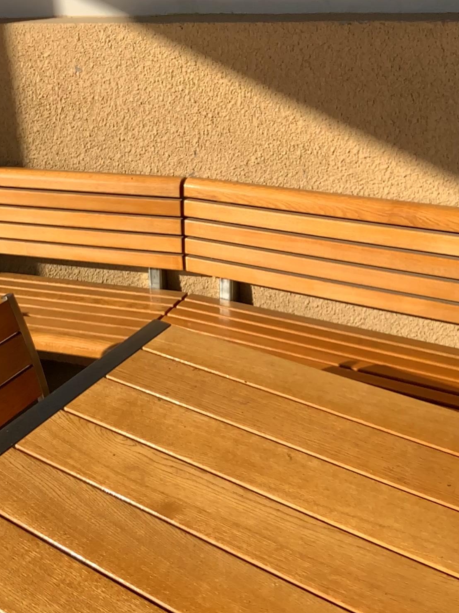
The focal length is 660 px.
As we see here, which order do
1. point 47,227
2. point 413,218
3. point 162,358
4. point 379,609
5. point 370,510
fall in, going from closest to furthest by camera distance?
point 379,609, point 370,510, point 162,358, point 413,218, point 47,227

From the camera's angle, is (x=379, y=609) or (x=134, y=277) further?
(x=134, y=277)

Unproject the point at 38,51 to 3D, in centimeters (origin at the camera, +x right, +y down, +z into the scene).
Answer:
(-61, -82, 209)

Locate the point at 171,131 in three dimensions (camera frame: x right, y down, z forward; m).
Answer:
(-0.18, -0.55, 2.05)

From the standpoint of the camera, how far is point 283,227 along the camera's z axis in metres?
1.96

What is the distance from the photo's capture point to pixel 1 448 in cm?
116

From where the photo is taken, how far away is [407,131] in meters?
1.76

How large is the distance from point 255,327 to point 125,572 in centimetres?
119

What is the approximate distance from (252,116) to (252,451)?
116 cm

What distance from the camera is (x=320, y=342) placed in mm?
1912

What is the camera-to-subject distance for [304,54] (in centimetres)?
178

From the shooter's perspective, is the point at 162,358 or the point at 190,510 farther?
the point at 162,358

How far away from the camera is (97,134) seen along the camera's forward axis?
2.16 m

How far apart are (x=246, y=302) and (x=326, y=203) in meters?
0.49

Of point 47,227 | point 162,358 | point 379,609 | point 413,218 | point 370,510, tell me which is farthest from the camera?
point 47,227

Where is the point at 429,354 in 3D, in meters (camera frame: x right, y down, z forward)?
(0.54, 0.13, 1.82)

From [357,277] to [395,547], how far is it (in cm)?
110

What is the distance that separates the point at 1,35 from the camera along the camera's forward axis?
2.09m

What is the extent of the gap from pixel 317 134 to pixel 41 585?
4.63 feet

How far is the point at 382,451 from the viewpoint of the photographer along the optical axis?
1062 mm

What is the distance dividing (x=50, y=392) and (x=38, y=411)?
67mm

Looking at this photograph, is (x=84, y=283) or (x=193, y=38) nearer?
(x=193, y=38)

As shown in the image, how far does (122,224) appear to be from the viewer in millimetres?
2177
